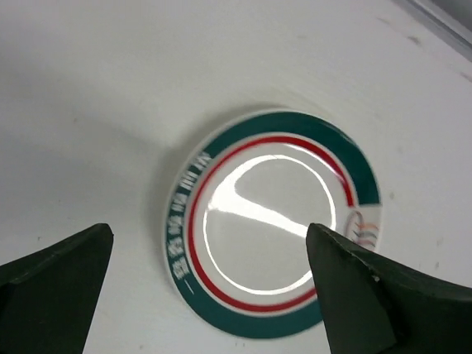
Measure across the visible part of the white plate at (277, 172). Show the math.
True span: about 19.0 cm
Edge pixels: (198, 315), (337, 129)
Span in the image = sqrt((337 - 198)^2 + (315 - 129)^2) = 232 px
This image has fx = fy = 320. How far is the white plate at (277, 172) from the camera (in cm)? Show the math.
Distance from the camera = focal length * true span / span in the image = 320 * 19.0 / 232 = 26.2 cm
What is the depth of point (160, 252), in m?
0.27
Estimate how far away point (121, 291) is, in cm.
26.5
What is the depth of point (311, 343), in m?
0.32
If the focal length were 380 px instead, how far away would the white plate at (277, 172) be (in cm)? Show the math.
Distance from the camera = focal length * true span / span in the image = 380 * 19.0 / 232 = 31.1 cm
